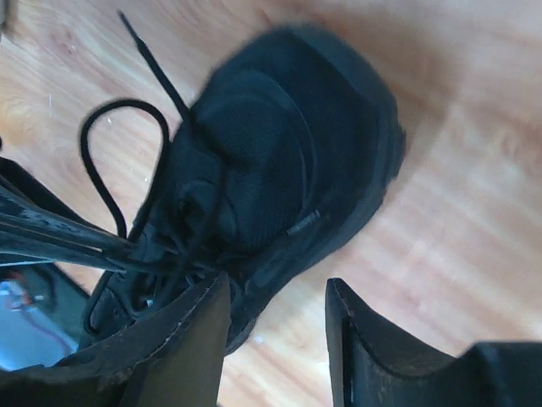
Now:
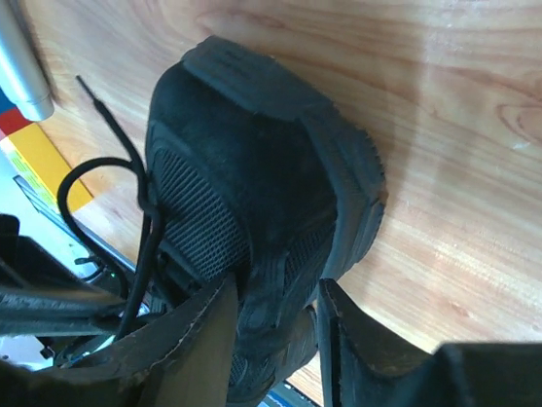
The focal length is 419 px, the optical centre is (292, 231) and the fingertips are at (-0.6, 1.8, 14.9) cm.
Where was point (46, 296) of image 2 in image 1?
[64, 220]
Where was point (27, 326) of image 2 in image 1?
[43, 247]
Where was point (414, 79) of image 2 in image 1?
[447, 103]
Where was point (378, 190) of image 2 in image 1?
[388, 186]
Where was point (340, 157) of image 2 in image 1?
[388, 146]
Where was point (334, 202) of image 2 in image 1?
[368, 184]
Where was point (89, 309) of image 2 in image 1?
[106, 242]
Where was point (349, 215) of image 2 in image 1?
[371, 200]
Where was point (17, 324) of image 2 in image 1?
[30, 243]
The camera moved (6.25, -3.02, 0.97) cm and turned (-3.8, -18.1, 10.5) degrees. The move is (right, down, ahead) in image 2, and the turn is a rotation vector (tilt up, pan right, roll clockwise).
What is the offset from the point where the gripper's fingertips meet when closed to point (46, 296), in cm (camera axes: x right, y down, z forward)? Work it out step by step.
Same point in image 1: (64, 220)
Lens distortion: small
Without the rotation = (64, 220) rotated by (3.8, 18.1, -10.5) degrees = (213, 221)
Parallax in x = 213 − 46 = 167 px
Pixels from centre = 213 − 292 = -79 px
Depth = (focal length × move right − pixels from centre × move ahead) ÷ parallax = (419 × 6.25 − (-79) × 0.97) ÷ 167 = (2618.75 − (-76.63)) ÷ 167 = 2695.38 ÷ 167 = 16.1 cm
Right of the camera = (x − centre x) × depth ÷ focal length = (46 − 292) × 16.1 ÷ 419 = -9.5 cm
Down from the camera = (y − centre y) × depth ÷ focal length = (296 − 231) × 16.1 ÷ 419 = 2.5 cm
Offset = (right, down, depth) − fingertips = (-9.5, 2.5, 16.1) − (-0.6, 1.8, 14.9) = (-8.9, 0.7, 1.2) cm
Between the fingers? no
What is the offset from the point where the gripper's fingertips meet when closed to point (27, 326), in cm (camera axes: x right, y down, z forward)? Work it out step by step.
Same point in image 1: (43, 247)
Lens distortion: small
Without the rotation = (43, 247) rotated by (3.8, 18.1, -10.5) degrees = (202, 247)
Parallax in x = 202 − 27 = 175 px
Pixels from centre = 202 − 292 = -90 px
Depth = (focal length × move right − pixels from centre × move ahead) ÷ parallax = (419 × 6.25 − (-90) × 0.97) ÷ 175 = (2618.75 − (-87.3)) ÷ 175 = 2706.05 ÷ 175 = 15.5 cm
Right of the camera = (x − centre x) × depth ÷ focal length = (27 − 292) × 15.5 ÷ 419 = -9.8 cm
Down from the camera = (y − centre y) × depth ÷ focal length = (326 − 231) × 15.5 ÷ 419 = 3.5 cm
Offset = (right, down, depth) − fingertips = (-9.8, 3.5, 15.5) − (-0.6, 1.8, 14.9) = (-9.2, 1.7, 0.6) cm
Between the fingers? no
